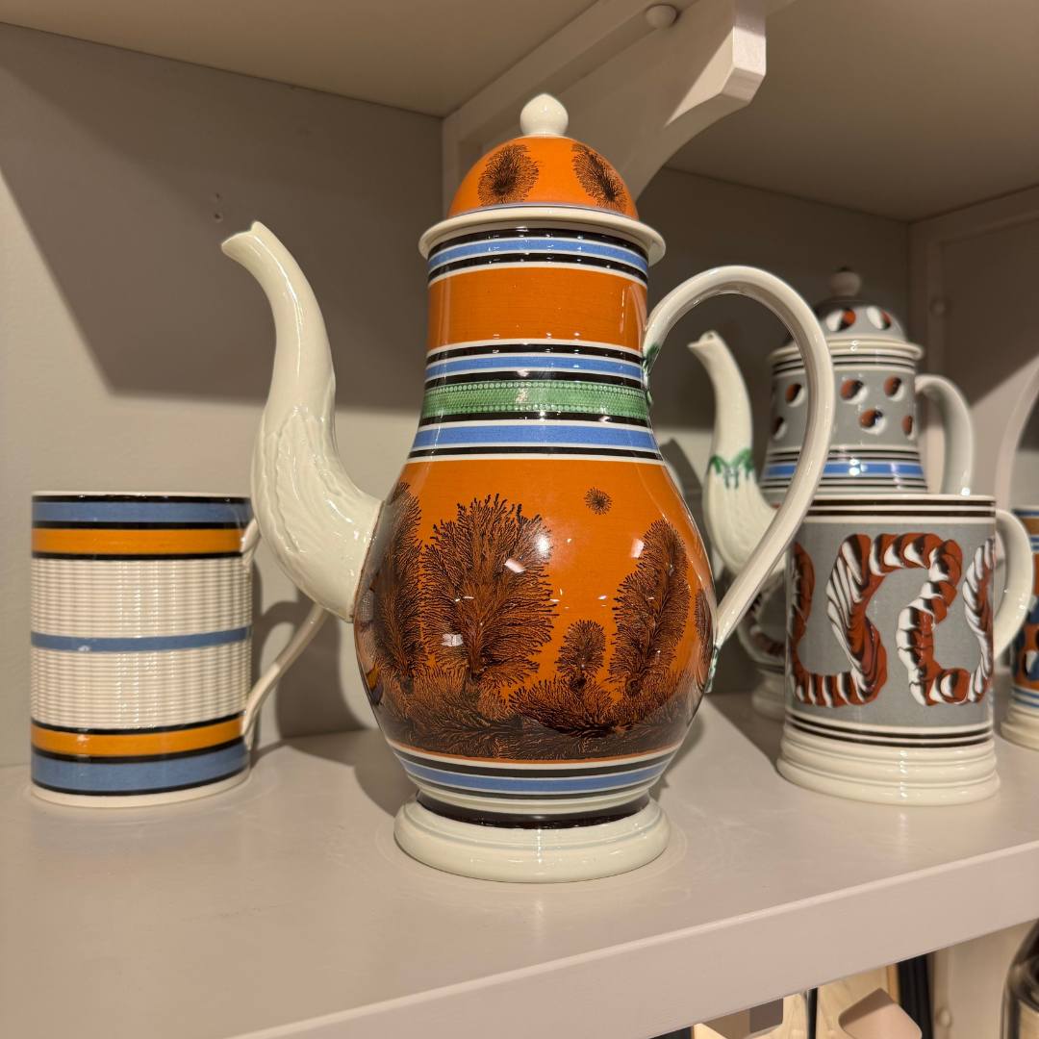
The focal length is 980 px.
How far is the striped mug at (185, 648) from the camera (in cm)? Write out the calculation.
Edges: (177, 495), (177, 800)
True size ~ 14.7 cm
Size in the image = 800 - 495 = 305 px
Distance = focal length * true size / size in the image = 980 * 14.7 / 305 = 47.2 cm
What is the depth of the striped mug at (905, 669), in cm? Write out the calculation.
Edges: (905, 496), (905, 805)
True size ~ 15.4 cm
Size in the image = 805 - 496 = 309 px
Distance = focal length * true size / size in the image = 980 * 15.4 / 309 = 48.8 cm
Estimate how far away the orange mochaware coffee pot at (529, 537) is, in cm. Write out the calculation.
Edges: (534, 98), (534, 884)
True size ~ 30.9 cm
Size in the image = 884 - 98 = 786 px
Distance = focal length * true size / size in the image = 980 * 30.9 / 786 = 38.5 cm
